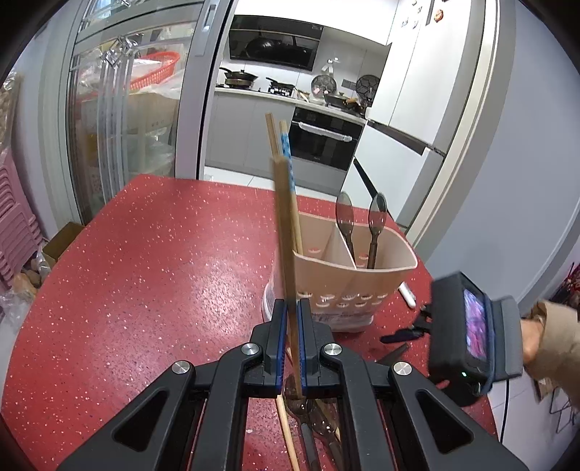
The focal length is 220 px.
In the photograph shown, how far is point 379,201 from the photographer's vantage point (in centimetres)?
24.3

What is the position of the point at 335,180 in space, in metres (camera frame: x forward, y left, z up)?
(1.995, -0.397, 0.628)

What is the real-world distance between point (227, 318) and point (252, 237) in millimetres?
181

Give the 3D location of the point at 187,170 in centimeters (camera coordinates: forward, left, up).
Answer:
(54.3, 28.9, 21.2)

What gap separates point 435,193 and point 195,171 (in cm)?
64.3

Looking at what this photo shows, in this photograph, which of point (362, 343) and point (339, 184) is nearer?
point (362, 343)

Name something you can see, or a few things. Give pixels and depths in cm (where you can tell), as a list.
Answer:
- beige utensil holder (366,279): 21.5 cm
- wooden chopstick (285,217)

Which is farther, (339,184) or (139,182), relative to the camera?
(339,184)

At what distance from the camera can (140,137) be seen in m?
0.55

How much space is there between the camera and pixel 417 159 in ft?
1.94

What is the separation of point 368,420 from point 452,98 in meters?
0.74

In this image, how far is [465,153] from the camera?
0.38m

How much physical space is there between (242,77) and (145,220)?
6.490 feet

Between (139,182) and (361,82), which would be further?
(361,82)

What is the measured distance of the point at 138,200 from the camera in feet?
1.37

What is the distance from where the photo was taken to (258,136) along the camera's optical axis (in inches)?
70.60

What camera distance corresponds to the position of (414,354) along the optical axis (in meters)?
0.28

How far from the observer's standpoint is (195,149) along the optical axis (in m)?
0.51
